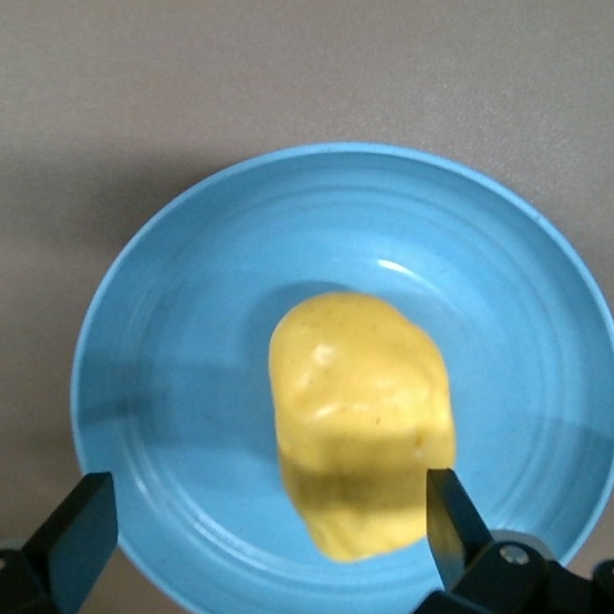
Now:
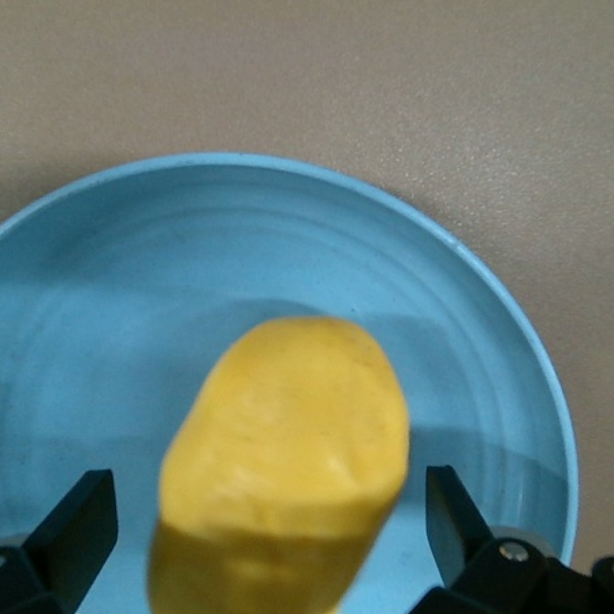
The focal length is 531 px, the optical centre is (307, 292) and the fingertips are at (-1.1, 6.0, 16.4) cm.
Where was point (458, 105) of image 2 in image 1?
[535, 102]
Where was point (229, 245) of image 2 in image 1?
[343, 216]
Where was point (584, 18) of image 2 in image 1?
out of view
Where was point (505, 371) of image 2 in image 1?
[570, 329]
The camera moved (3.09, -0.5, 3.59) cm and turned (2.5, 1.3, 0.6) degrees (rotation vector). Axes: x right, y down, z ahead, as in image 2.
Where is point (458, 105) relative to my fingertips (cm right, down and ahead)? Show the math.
In image 1: (535, 102)
Lens distortion: small
With the camera's turn undone = (535, 102) rotated by (-2.5, -1.3, -0.6) degrees = (516, 127)
Shift in x = 516 − 458 = 58 px
Pixels from centre = 516 − 307 = 209 px
Depth = (focal length × move right − pixels from centre × move ahead) / shift = (531 × 3.09 − 209 × 3.59) / 58 = (1640.79 − 750.31) / 58 = 890.48 / 58 = 15.4 cm
Right of the camera = (x − centre x) × depth / focal length = (458 − 307) × 15.4 / 531 = 4.4 cm
Down from the camera = (y − centre y) × depth / focal length = (105 − 292) × 15.4 / 531 = -5.4 cm
Offset = (right, down, depth) − fingertips = (4.4, -5.4, 15.4) − (-1.1, 6.0, 16.4) = (5.5, -11.4, -1.0) cm
Would closing now pinch that exact spot? no
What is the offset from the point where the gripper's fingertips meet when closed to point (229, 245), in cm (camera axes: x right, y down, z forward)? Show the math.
In image 1: (343, 216)
Lens distortion: small
With the camera's turn undone = (343, 216) rotated by (-2.5, -1.3, -0.6) degrees = (330, 239)
Shift in x = 330 − 229 = 101 px
Pixels from centre = 330 − 307 = 23 px
Depth = (focal length × move right − pixels from centre × move ahead) / shift = (531 × 3.09 − 23 × 3.59) / 101 = (1640.79 − 82.57) / 101 = 1558.22 / 101 = 15.4 cm
Right of the camera = (x − centre x) × depth / focal length = (229 − 307) × 15.4 / 531 = -2.3 cm
Down from the camera = (y − centre y) × depth / focal length = (245 − 292) × 15.4 / 531 = -1.4 cm
Offset = (right, down, depth) − fingertips = (-2.3, -1.4, 15.4) − (-1.1, 6.0, 16.4) = (-1.2, -7.4, -1.0) cm
Would closing now pinch that exact spot? no
